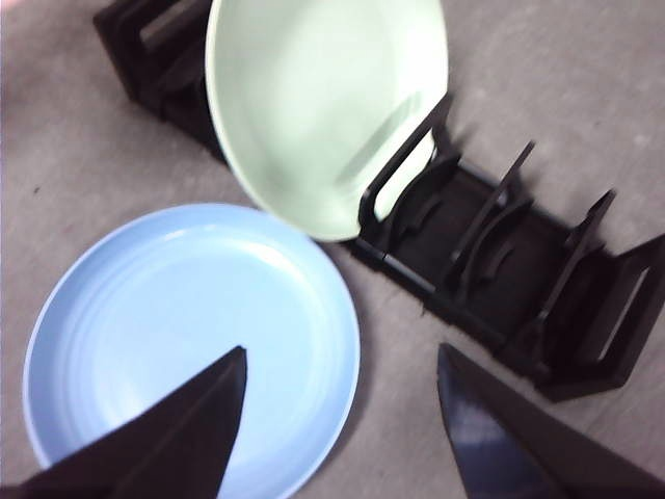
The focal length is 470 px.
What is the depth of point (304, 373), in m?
0.307
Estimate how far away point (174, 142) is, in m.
0.377
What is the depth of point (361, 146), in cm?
34.5
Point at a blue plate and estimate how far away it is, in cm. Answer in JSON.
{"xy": [192, 281], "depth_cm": 32.6}
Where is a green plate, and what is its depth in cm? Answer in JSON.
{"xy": [322, 85], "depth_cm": 31.2}
